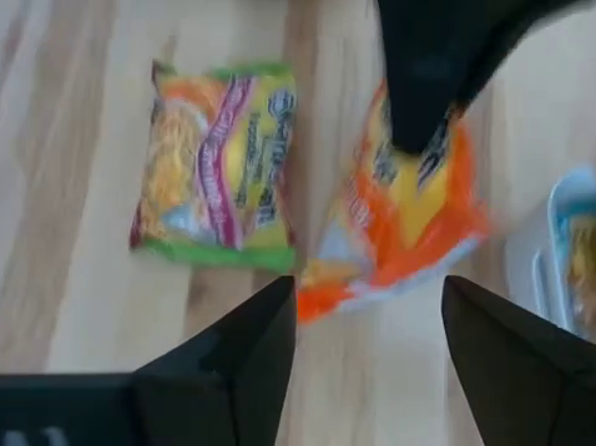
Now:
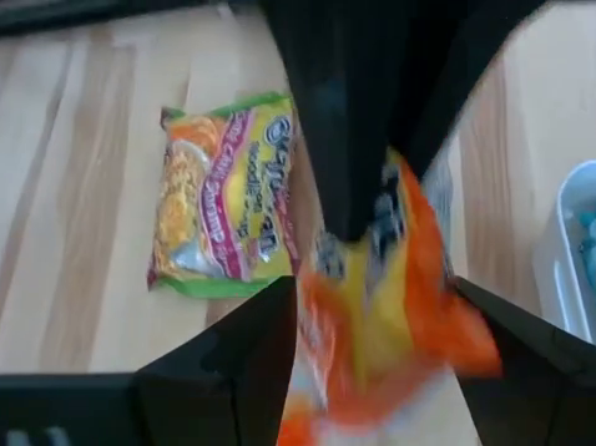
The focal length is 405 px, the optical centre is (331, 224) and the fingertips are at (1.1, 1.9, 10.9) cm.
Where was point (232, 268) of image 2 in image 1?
[227, 236]
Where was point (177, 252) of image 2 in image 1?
[168, 214]
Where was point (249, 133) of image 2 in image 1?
[250, 103]
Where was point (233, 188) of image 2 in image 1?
[232, 156]
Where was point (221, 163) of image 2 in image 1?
[219, 129]
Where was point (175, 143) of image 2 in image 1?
[168, 102]
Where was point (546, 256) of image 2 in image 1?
[525, 247]
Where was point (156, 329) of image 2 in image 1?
[137, 293]
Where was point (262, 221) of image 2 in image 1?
[261, 192]
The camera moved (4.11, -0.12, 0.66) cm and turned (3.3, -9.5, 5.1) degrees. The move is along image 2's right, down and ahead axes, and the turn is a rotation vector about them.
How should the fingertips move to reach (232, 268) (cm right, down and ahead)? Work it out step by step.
Match in image 1: (227, 236)
Lens distortion: small
With the camera's turn undone = (227, 236) rotated by (-3.3, 9.5, -5.1) degrees = (298, 265)
Disparity in x = 298 - 232 = 66 px
Pixels from centre = 298 - 331 = -33 px
Depth = (focal length × move right - pixels from centre × move ahead) / disparity = (405 × 4.11 - (-33) × 0.66) / 66 = (1664.55 - (-21.78)) / 66 = 1686.33 / 66 = 25.6 cm
Right of the camera = (x - centre x) × depth / focal length = (232 - 331) × 25.6 / 405 = -6.3 cm
Down from the camera = (y - centre y) × depth / focal length = (268 - 224) × 25.6 / 405 = 2.8 cm
Offset = (right, down, depth) - fingertips = (-6.3, 2.8, 25.6) - (1.1, 1.9, 10.9) = (-7.4, 0.9, 14.7) cm
Between the fingers? no
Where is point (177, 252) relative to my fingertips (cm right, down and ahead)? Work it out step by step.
Match in image 1: (168, 214)
Lens distortion: small
With the camera's turn undone = (168, 214) rotated by (-3.3, 9.5, -5.1) degrees = (242, 248)
Disparity in x = 242 - 177 = 65 px
Pixels from centre = 242 - 331 = -89 px
Depth = (focal length × move right - pixels from centre × move ahead) / disparity = (405 × 4.11 - (-89) × 0.66) / 65 = (1664.55 - (-58.74)) / 65 = 1723.29 / 65 = 26.5 cm
Right of the camera = (x - centre x) × depth / focal length = (177 - 331) × 26.5 / 405 = -10.1 cm
Down from the camera = (y - centre y) × depth / focal length = (252 - 224) × 26.5 / 405 = 1.8 cm
Offset = (right, down, depth) - fingertips = (-10.1, 1.8, 26.5) - (1.1, 1.9, 10.9) = (-11.2, -0.1, 15.6) cm
Between the fingers? no
